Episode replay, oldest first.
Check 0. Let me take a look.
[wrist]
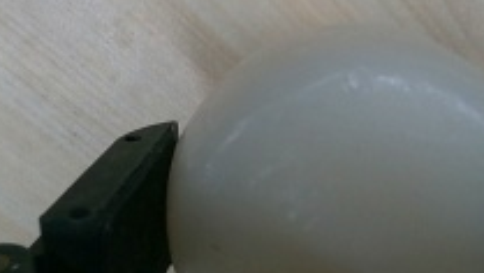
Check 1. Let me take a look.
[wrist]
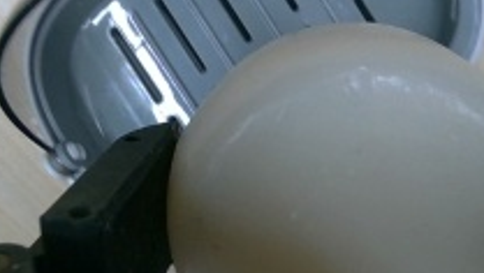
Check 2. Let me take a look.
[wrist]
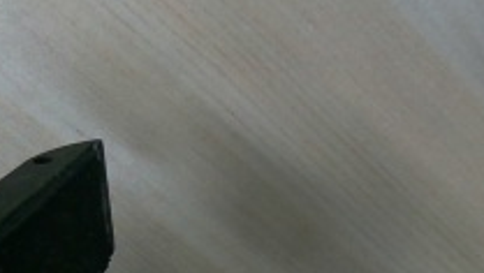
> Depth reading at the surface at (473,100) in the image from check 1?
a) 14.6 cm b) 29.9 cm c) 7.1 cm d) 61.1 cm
c)
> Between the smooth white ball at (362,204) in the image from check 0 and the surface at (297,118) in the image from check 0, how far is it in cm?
1.6 cm
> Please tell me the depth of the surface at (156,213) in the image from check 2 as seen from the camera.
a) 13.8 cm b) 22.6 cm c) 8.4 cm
a)
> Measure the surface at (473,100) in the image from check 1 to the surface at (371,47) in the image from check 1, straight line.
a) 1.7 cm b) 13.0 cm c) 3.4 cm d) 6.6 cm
a)
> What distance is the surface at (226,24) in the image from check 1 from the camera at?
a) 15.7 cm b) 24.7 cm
a)
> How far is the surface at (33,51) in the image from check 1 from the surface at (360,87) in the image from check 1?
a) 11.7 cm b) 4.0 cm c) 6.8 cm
a)
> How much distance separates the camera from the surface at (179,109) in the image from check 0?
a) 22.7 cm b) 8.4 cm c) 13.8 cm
c)
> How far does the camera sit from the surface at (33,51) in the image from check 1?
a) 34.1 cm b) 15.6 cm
b)
